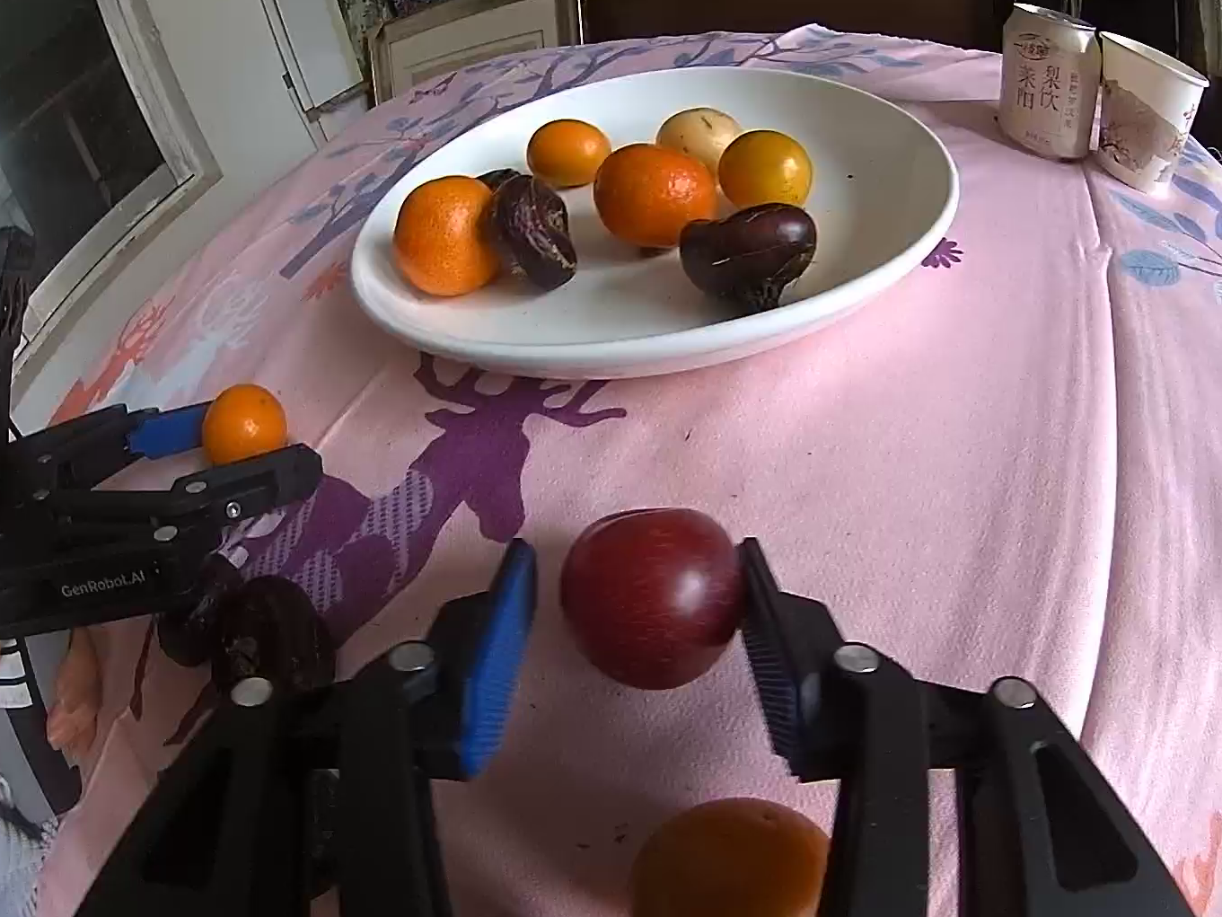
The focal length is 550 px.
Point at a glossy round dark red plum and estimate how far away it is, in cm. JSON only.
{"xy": [654, 597], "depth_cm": 9.6}
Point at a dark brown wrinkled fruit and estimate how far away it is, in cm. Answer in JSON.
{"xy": [275, 642], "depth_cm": 11.3}
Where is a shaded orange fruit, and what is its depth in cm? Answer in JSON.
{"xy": [728, 885], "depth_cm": 6.2}
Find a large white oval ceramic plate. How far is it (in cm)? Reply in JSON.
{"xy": [894, 162], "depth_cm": 20.7}
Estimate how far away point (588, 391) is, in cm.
17.5
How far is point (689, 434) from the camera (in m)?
0.157
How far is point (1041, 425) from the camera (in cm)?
13.2
